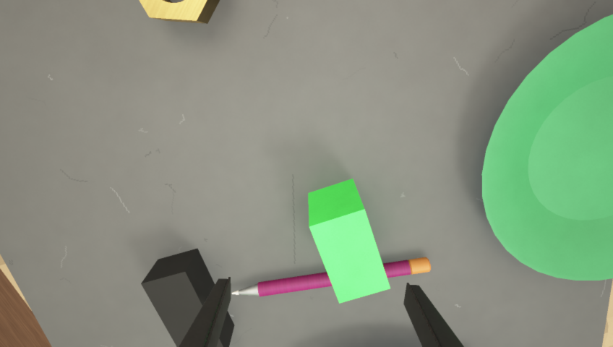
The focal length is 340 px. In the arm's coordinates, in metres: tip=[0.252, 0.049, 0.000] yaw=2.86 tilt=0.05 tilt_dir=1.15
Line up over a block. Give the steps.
Block: at (345, 241)
Spot straight below the gripper: (312, 188)
Offset right in the image: about 0.017 m
Offset up in the image: about -0.012 m
Image right, in the arm's axes = (cos(yaw), sin(yaw)) = (cos(2.86), sin(2.86)) = (-0.961, 0.278)
Image up, in the arm's axes = (-sin(yaw), cos(yaw)) = (-0.278, -0.961)
Move = offset right * image right + offset up * image up = 0.017 * (-0.961, 0.278) + (-0.012) * (-0.278, -0.961) = (-0.013, 0.016) m
Target = tip + move = (0.252, 0.049) + (-0.013, 0.016) = (0.239, 0.065) m
Length of the move = sqrt((-0.013)^2 + 0.016^2) = 0.021 m
Lined up to begin with (within 0.02 m)? 0.021 >= 0.02, so no
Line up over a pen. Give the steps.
Pen: at (324, 280)
Spot straight below the gripper: (312, 188)
Offset right in the image: about 0.011 m
Offset up in the image: about -0.061 m
Image right, in the arm's axes = (cos(yaw), sin(yaw)) = (cos(2.86), sin(2.86)) = (-0.961, 0.278)
Image up, in the arm's axes = (-sin(yaw), cos(yaw)) = (-0.278, -0.961)
Move = offset right * image right + offset up * image up = 0.011 * (-0.961, 0.278) + (-0.061) * (-0.278, -0.961) = (0.006, 0.062) m
Target = tip + move = (0.252, 0.049) + (0.006, 0.062) = (0.258, 0.111) m
Length of the move = sqrt(0.006^2 + 0.062^2) = 0.062 m
Lined up to begin with (within 0.02 m)? 0.062 >= 0.02, so no
